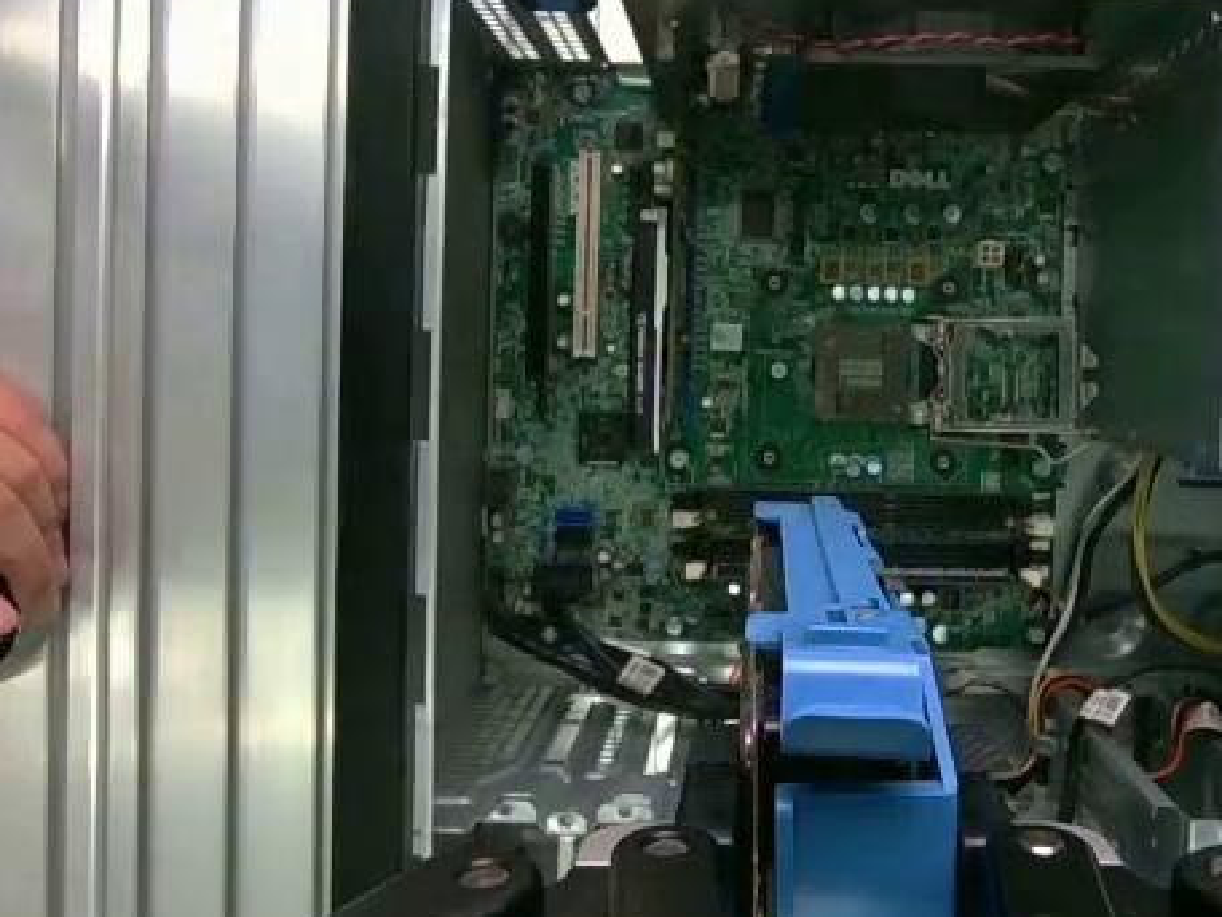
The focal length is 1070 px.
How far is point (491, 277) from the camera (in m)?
0.46
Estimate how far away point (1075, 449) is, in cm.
46.6
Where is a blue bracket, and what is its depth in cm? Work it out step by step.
Pixel: (864, 870)
Endpoints: (785, 755), (948, 742)
Size in the image = √((948 − 785)² + (755 − 742)²) = 164 px
Real size ≈ 2.0 cm
Distance from the camera = focal length × real size ÷ size in the image = 1070 × 2.0 ÷ 164 = 13.0 cm
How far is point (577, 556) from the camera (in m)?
0.45
